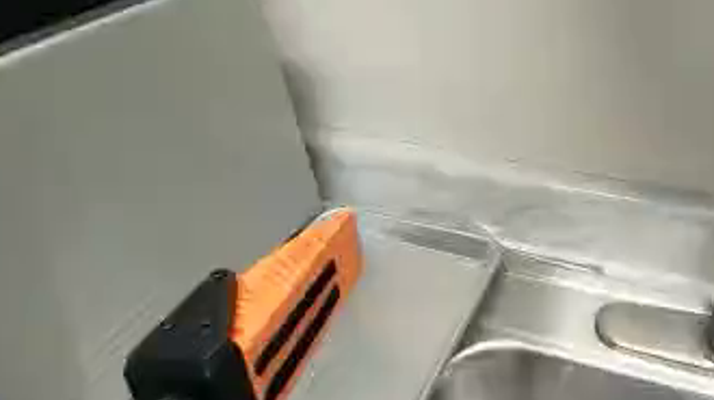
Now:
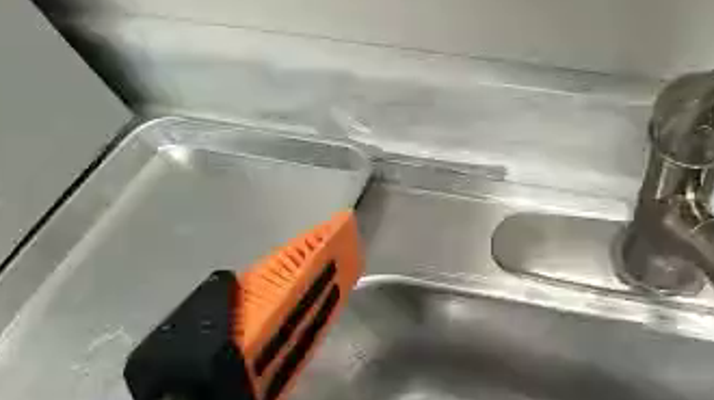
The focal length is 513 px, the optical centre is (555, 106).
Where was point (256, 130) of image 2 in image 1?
[408, 222]
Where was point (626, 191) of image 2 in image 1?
[712, 291]
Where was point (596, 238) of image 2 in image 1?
[684, 324]
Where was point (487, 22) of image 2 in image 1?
[603, 147]
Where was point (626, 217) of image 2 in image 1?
[710, 307]
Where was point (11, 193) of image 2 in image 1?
[243, 248]
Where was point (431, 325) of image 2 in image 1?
[539, 396]
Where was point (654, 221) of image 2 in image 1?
out of view
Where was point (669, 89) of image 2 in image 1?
out of view
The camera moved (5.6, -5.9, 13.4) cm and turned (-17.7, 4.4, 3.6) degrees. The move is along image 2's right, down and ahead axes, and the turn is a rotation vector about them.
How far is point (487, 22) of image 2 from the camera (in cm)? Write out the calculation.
Match in image 1: (603, 147)
Lens distortion: small
With the camera's turn undone = (603, 147) rotated by (17.7, -4.4, -3.6) degrees = (561, -15)
Parallax in x = 561 − 487 = 74 px
Pixels from centre = 561 − 555 = 6 px
Depth = (focal length × move right − pixels from centre × move ahead) / parallax = (513 × 5.6 − 6 × 13.4) / 74 = (2872.8 − 80.4) / 74 = 2792.4 / 74 = 37.7 cm
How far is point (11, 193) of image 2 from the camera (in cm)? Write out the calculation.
Match in image 1: (243, 248)
Lens distortion: too large to triangulate
Depth by eye ≈ 36.5 cm
